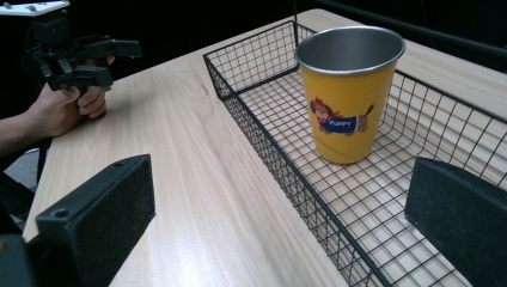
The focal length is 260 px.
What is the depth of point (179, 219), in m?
0.264
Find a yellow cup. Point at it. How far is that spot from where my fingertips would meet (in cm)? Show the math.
Where the fingertips would meet: at (273, 158), depth ≈ 11.2 cm
Yellow cup: at (348, 97), depth ≈ 20.2 cm
Ahead = object depth - fingertip depth = 20.2 - 11.2 = 9.0 cm
Right of the fingertips ≈ 6.5 cm
Down from the fingertips ≈ -4.2 cm
Straight-line distance = sqrt(ahead^2 + right^2 + down^2) = sqrt(9.0^2 + 6.5^2 + (-4.2)^2) = 11.9 cm
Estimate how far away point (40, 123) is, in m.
0.390
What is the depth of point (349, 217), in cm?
22.8
